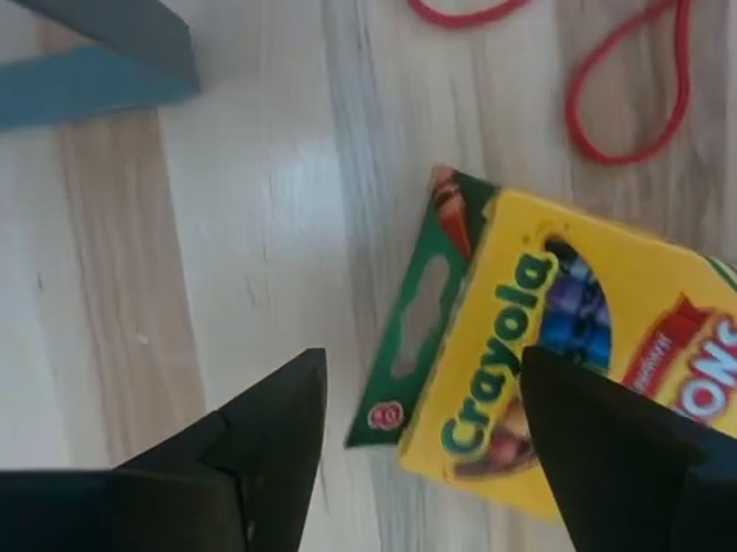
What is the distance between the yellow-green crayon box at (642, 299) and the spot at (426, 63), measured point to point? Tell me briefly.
Around 0.071 metres, point to point.
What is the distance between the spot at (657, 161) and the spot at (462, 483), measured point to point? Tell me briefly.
Around 0.087 metres, point to point.
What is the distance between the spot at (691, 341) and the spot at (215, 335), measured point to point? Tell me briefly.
Around 0.113 metres, point to point.
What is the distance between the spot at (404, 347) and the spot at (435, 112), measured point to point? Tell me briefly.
Around 0.056 metres, point to point.
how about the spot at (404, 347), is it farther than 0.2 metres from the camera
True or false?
false
